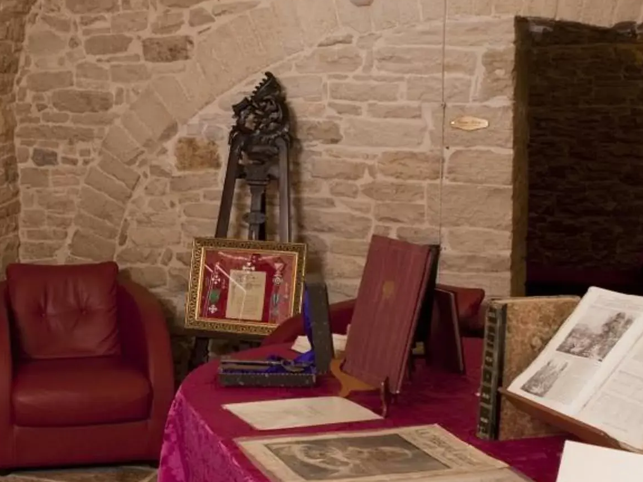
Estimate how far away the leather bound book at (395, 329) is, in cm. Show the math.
Endpoints: (422, 243), (382, 399)
True size ~ 40.6 cm
Size in pixels = sqrt((422 - 382)**2 + (399 - 243)**2) = 161 px
Focal length ~ 1230 px
Depth = focal length * true size / size in pixels = 1230 * 40.6 / 161 = 310.2 cm
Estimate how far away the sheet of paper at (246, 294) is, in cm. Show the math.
Endpoints: (246, 267), (246, 320)
True size ~ 25.2 cm
Size in pixels = 320 - 267 = 53 px
Depth = focal length * true size / size in pixels = 1230 * 25.2 / 53 = 584.8 cm
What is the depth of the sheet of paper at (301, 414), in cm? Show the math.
Endpoints: (222, 406), (380, 418)
True size ~ 39.2 cm
Size in pixels = sqrt((380 - 222)**2 + (418 - 406)**2) = 158 px
Depth = focal length * true size / size in pixels = 1230 * 39.2 / 158 = 305.2 cm
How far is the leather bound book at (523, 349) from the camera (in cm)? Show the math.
Endpoints: (533, 296), (521, 439)
True size ~ 31.8 cm
Size in pixels = sqrt((533 - 521)**2 + (439 - 296)**2) = 144 px
Depth = focal length * true size / size in pixels = 1230 * 31.8 / 144 = 271.6 cm
